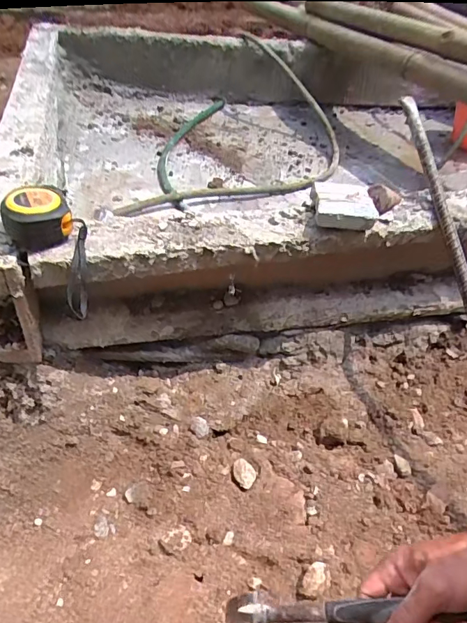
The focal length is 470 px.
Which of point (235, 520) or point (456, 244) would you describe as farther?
point (456, 244)

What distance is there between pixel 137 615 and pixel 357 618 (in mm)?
247

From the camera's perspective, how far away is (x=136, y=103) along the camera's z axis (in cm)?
139.4

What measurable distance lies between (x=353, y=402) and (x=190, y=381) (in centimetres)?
26.6

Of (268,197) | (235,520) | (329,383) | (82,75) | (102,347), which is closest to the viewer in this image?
(235,520)

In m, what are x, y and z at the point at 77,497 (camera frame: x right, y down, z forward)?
(-0.205, 0.244, 0.614)

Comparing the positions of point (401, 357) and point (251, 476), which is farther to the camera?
point (401, 357)

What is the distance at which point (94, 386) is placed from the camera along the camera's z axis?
0.683 meters

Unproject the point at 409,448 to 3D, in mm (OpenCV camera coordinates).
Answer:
(273, 213, 730)

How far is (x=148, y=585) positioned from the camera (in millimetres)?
550

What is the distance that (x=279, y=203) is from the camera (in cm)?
118.7

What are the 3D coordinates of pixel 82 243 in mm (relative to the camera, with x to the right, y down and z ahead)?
(-182, -81, 566)

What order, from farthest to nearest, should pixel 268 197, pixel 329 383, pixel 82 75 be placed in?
pixel 82 75
pixel 268 197
pixel 329 383

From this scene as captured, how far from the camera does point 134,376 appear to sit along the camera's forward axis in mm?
739

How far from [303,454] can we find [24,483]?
1.282 ft

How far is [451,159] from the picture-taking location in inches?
55.90

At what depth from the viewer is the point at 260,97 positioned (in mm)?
1419

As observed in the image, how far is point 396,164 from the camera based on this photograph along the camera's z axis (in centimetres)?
136.4

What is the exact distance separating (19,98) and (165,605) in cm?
86.4

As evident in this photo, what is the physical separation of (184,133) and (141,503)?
1.060m

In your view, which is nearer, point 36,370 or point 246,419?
point 36,370

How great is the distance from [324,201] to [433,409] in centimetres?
40.2

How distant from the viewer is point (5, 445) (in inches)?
25.26
